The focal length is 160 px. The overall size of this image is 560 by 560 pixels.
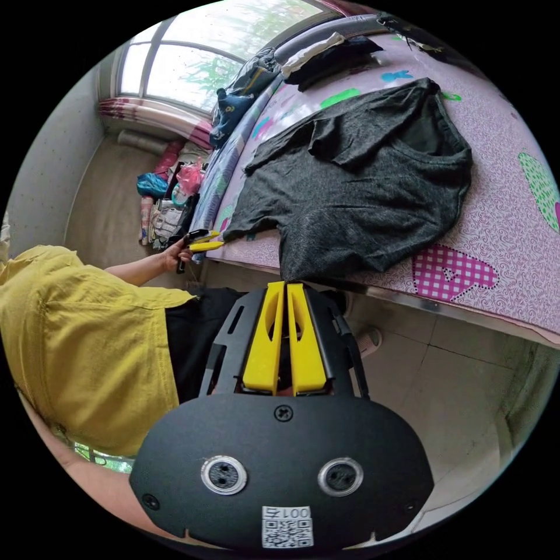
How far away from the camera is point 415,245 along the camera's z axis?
0.12 meters

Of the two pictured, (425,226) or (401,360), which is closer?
(425,226)

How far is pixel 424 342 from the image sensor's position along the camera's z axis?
1.661 feet

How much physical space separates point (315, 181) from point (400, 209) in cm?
14.4

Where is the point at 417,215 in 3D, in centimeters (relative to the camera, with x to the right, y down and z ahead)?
(13.8, -7.2, 12.4)

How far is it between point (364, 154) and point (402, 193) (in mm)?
80

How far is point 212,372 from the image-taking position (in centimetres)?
6.2

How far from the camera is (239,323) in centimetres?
8.4

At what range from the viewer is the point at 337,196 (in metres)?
0.20

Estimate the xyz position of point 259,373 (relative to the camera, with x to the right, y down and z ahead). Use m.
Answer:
(-0.010, 0.036, 0.062)

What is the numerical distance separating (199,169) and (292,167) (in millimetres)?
1465

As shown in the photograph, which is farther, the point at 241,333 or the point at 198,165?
the point at 198,165

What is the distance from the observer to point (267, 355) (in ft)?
0.23

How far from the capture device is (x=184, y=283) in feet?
7.76

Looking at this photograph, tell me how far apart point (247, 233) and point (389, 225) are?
0.995 ft

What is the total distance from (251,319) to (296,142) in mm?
403

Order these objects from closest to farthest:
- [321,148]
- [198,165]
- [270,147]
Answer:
[321,148] < [270,147] < [198,165]

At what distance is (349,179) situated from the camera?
184 millimetres

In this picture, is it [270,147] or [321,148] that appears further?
[270,147]

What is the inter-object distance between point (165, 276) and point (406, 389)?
9.545 ft

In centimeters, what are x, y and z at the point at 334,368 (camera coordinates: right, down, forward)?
(2.2, 3.5, 6.3)

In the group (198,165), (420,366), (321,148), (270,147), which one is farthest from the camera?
(198,165)

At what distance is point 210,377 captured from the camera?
61 mm
